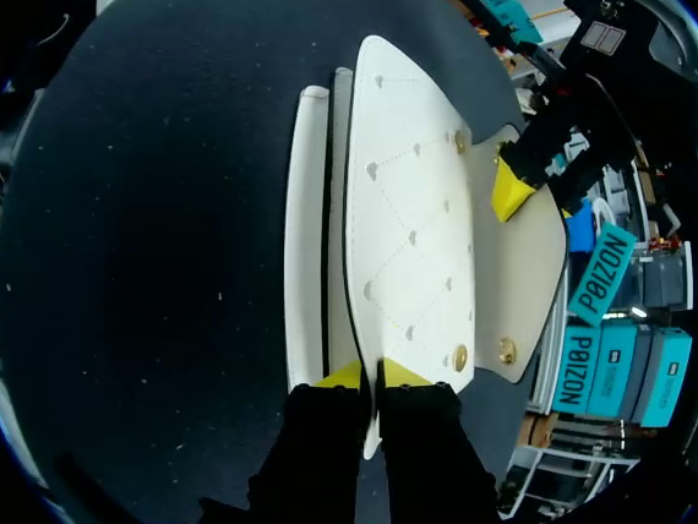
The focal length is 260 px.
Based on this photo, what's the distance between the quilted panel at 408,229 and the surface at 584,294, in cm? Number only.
92.1
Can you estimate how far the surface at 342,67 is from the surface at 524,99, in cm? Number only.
312.7
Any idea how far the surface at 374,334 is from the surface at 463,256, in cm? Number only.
9.7
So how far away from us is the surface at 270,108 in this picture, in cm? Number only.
13.1
